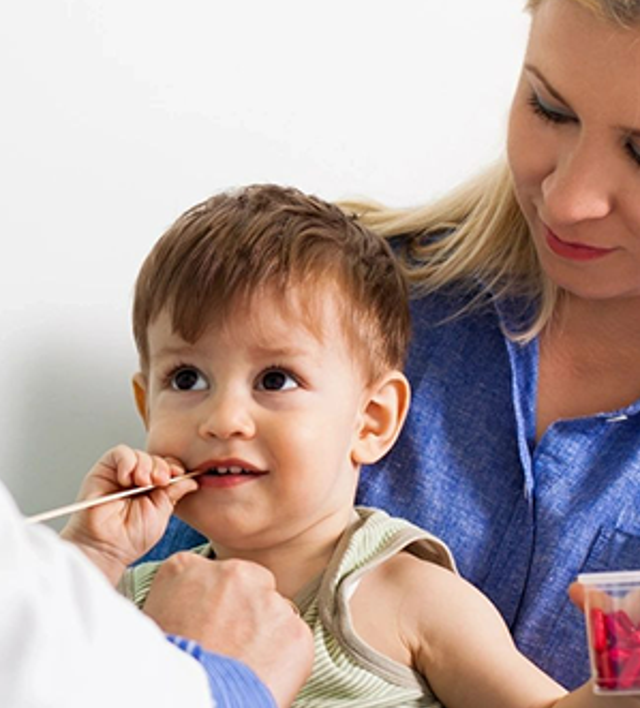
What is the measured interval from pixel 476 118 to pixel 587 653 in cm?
35

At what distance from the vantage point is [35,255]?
3.69ft

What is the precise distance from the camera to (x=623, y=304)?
1203mm

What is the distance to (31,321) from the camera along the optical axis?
3.68 feet

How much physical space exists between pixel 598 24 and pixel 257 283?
0.85 feet

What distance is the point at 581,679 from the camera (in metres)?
1.19

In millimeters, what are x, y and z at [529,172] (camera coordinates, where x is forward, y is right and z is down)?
(1163, 130, -113)

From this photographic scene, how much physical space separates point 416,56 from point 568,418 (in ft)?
0.84

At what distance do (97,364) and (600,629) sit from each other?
0.34 metres

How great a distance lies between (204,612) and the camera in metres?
1.03

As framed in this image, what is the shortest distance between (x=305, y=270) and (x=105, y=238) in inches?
5.1

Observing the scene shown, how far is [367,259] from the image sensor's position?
1.21 meters

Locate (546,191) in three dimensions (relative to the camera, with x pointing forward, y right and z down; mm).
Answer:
(1152, 139, -100)

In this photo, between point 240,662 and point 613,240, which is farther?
point 613,240

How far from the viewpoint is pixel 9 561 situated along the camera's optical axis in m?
0.74

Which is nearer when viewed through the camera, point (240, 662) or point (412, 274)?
point (240, 662)

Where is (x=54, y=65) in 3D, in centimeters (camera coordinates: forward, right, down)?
(112, -16, -18)

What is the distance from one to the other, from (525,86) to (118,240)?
27 cm

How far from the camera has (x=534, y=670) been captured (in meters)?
1.18

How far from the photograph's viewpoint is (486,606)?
120cm
